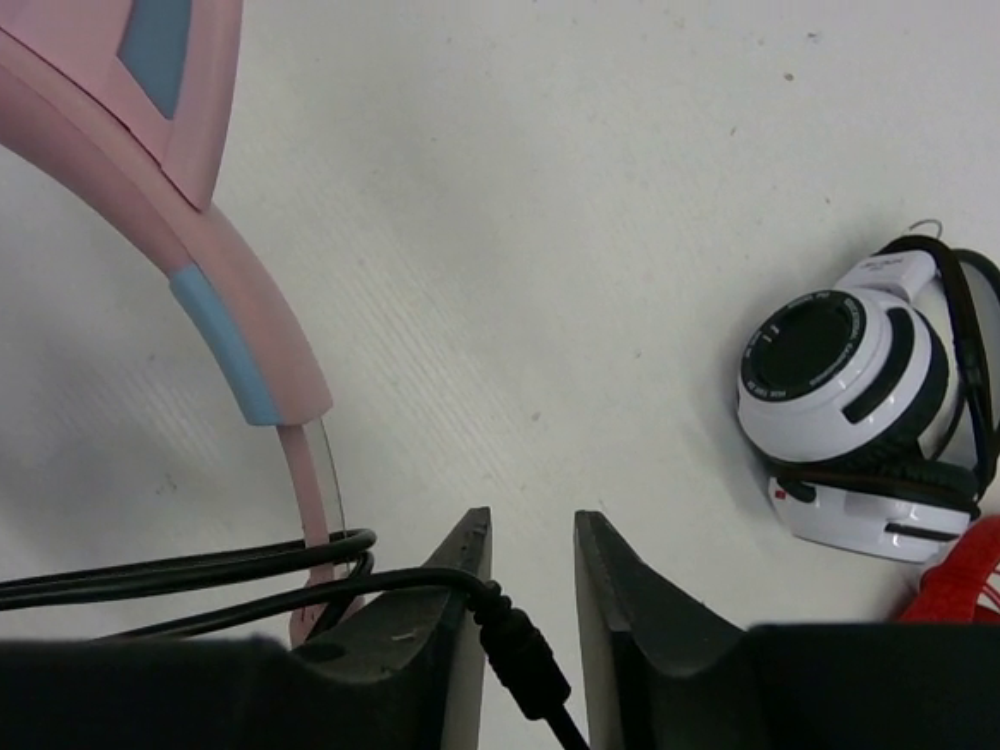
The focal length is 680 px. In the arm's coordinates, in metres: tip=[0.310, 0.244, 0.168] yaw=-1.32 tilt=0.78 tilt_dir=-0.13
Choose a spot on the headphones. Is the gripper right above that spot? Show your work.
Headphones: at (844, 369)
Spot straight below the gripper: (398, 422)
Gap right in the image ≈ 0.183 m
Gap up in the image ≈ 0.023 m
Image right, in the arm's axes = (cos(yaw), sin(yaw)) = (cos(-1.32), sin(-1.32)) = (0.248, -0.969)
Image up, in the arm's axes = (-sin(yaw), cos(yaw)) = (0.969, 0.248)
Move = gap right × image right + gap up × image up = 0.183 × (0.248, -0.969) + 0.023 × (0.969, 0.248) = (0.068, -0.172) m
New position = tip + move = (0.310, 0.244) + (0.068, -0.172) = (0.378, 0.072) m
Length of the move = √(0.068² + (-0.172)²) = 0.185 m
Lined up (within 0.02 m)? 0.185 ≥ 0.02, so no
